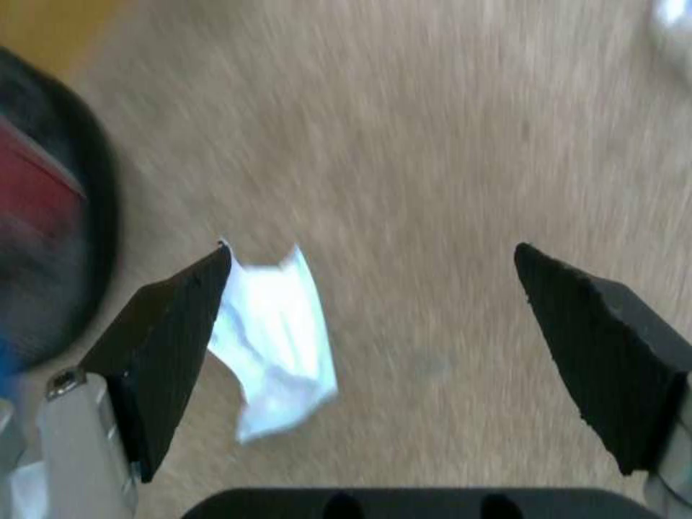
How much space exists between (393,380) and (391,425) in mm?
28

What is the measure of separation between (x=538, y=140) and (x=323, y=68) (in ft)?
0.702

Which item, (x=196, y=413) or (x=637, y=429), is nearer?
(x=637, y=429)

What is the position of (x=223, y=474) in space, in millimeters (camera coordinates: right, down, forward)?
(-109, 146, 313)

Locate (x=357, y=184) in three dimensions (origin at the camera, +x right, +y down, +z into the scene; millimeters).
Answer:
(12, -53, 335)

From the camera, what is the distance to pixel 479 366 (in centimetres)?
28.2

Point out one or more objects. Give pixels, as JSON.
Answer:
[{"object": "paper", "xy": [278, 346]}]

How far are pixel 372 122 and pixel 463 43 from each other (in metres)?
0.104

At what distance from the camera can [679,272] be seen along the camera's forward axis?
0.858ft

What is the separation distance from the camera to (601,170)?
0.943 feet

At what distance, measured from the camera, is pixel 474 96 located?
324mm

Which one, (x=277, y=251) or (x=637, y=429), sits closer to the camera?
(x=637, y=429)

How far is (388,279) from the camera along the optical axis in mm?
312

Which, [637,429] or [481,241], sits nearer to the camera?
[637,429]

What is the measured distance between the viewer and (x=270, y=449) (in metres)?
0.308

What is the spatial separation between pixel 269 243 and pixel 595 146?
0.962 ft

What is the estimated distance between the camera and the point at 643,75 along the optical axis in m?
0.293

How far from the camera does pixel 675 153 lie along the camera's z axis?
0.277 m
